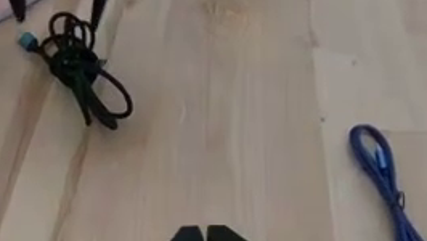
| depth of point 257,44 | 51 cm |
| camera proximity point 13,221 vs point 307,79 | point 13,221 |
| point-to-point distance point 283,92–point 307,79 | 3 cm |
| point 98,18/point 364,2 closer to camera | point 98,18 |
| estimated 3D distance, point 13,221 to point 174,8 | 28 cm |
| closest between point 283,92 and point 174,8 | point 283,92 |
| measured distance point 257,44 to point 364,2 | 13 cm |
